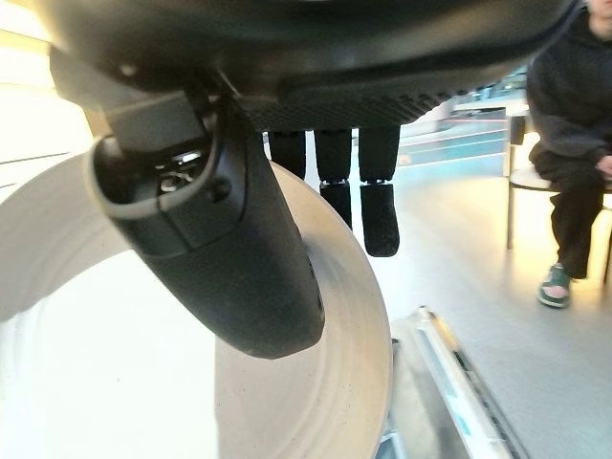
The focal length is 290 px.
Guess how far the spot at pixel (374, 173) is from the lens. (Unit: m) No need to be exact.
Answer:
0.13 meters.
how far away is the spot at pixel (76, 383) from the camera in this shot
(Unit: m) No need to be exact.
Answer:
0.13 meters.
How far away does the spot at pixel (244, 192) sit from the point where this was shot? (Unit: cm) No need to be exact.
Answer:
5 centimeters.
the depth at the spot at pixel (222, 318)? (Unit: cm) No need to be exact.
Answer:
7 centimeters.
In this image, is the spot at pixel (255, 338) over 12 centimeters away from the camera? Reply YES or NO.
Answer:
NO.
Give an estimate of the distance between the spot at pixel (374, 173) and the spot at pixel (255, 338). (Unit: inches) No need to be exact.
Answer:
4 inches.
